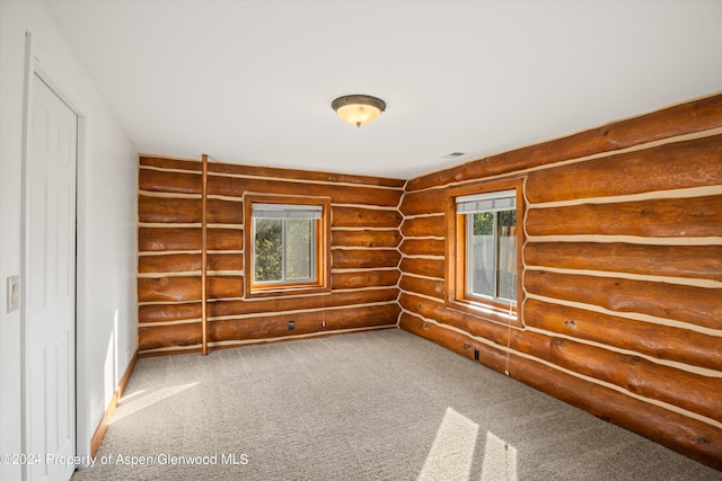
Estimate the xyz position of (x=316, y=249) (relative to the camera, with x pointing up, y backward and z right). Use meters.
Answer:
(-0.13, -5.50, -0.66)

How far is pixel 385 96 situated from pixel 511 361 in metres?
2.99

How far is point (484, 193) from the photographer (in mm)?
4355

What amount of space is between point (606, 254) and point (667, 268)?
440 millimetres

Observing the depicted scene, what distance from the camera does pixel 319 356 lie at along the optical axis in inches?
179

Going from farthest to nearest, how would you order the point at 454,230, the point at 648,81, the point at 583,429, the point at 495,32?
the point at 454,230, the point at 583,429, the point at 648,81, the point at 495,32

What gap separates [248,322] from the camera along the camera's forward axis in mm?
4918

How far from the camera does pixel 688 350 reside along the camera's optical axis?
251cm

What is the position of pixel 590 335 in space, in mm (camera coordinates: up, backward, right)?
(-802, -3131, 1943)

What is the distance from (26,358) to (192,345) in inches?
131

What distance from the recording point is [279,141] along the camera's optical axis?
12.3ft

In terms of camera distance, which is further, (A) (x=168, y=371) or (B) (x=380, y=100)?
(A) (x=168, y=371)

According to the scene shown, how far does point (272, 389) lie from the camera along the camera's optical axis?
3578 mm

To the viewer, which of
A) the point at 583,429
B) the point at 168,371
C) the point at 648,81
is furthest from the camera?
the point at 168,371

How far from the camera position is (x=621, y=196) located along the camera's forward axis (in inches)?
115

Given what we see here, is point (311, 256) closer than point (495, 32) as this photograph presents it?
No

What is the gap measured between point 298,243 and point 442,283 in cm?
212

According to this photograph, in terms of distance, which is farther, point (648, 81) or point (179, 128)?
point (179, 128)

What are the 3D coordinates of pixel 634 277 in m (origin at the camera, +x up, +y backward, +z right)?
(-0.29, -2.83, 2.10)

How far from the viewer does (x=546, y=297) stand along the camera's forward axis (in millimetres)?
3543

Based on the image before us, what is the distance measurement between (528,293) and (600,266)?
0.79 metres

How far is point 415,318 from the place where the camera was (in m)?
5.55

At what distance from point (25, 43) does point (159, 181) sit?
313cm
